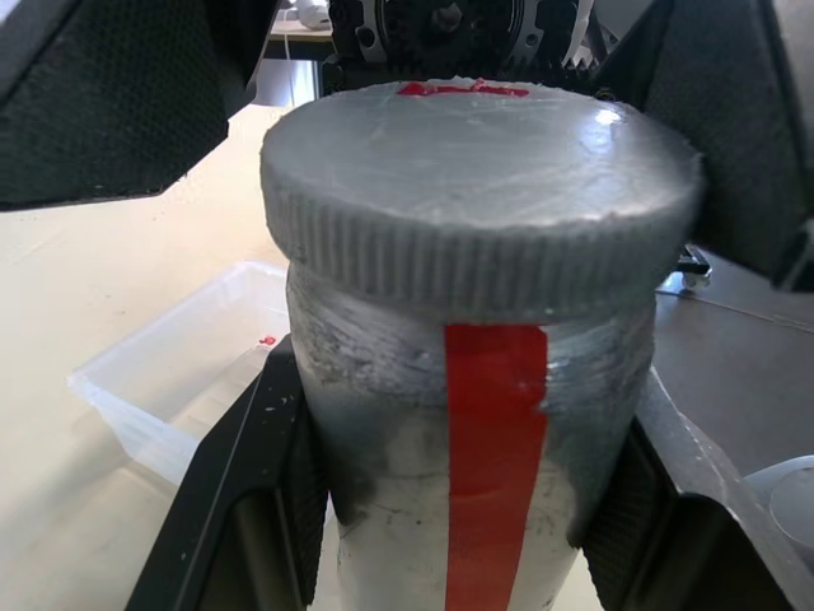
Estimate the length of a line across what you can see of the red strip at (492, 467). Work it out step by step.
True size ~ 1.0 cm
Edge pixels: (450, 467), (538, 467)
Size in the image = 538 - 450 = 88 px
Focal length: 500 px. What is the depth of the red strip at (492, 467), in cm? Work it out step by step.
Depth = focal length * true size / size in the image = 500 * 1.0 / 88 = 5.7 cm
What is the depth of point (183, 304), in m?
0.279
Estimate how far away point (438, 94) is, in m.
0.068
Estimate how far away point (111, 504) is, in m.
0.198
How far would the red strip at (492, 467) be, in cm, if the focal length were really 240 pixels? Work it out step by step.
Depth = focal length * true size / size in the image = 240 * 1.0 / 88 = 2.7 cm
